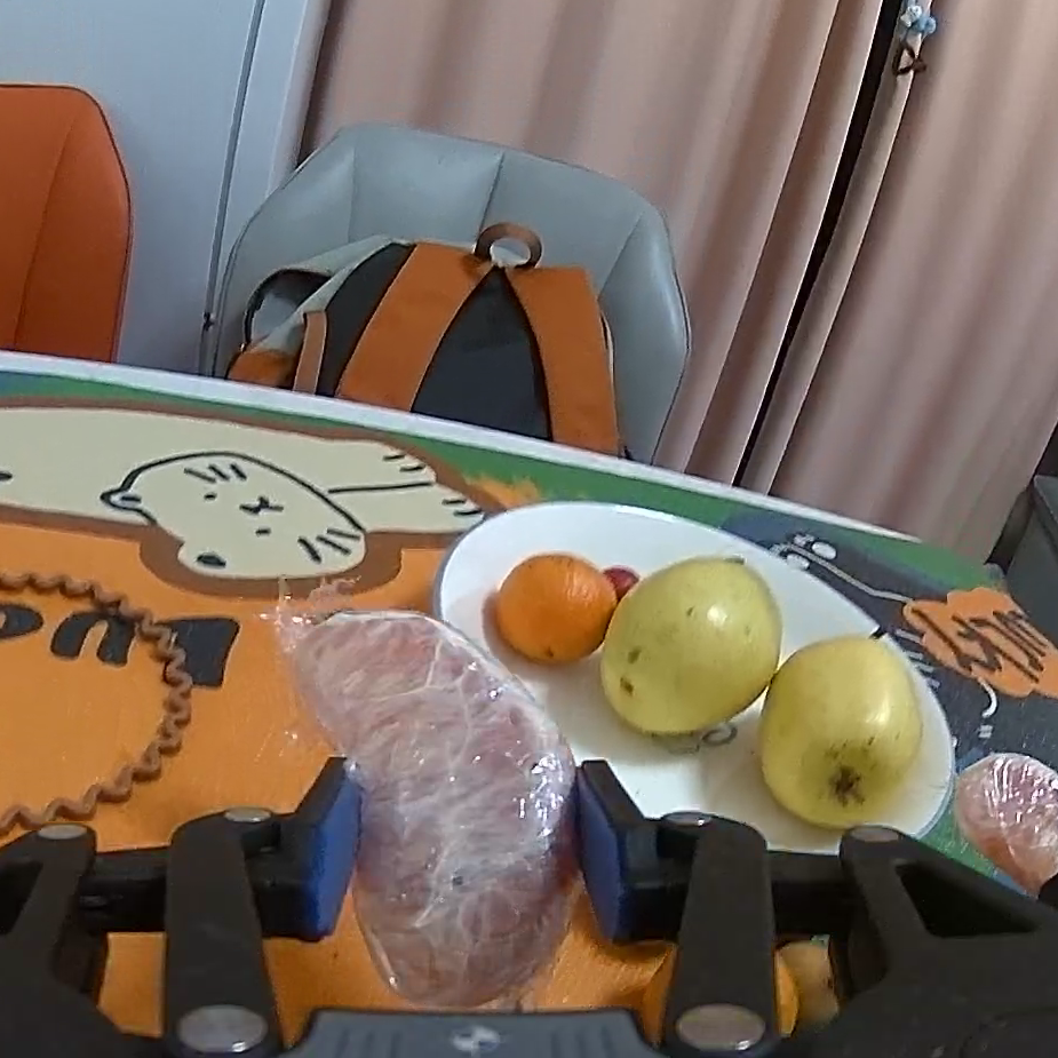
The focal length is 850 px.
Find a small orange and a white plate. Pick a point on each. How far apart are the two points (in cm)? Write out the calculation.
Small orange: at (553, 606), depth ≈ 30.4 cm
White plate: at (712, 772), depth ≈ 29.3 cm
Offset across the image ≈ 8.3 cm
Depth offset = 30.4 − 29.3 = 1.1 cm
Total distance = √(offset across the image² + depth offset²) = √(8.3² + 1.1²) = 8.4 cm
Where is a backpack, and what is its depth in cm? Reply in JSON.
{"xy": [426, 328], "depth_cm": 73.7}
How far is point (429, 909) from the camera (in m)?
0.127
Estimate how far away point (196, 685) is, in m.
0.278
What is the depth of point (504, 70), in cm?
130.2
